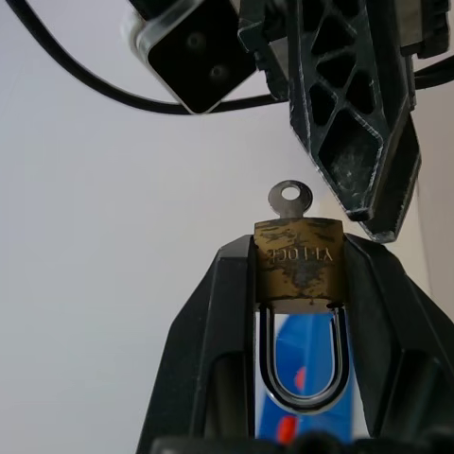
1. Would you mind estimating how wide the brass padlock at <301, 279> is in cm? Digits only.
2.1
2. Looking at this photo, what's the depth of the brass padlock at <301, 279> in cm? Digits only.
8.8
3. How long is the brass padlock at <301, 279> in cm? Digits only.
3.3
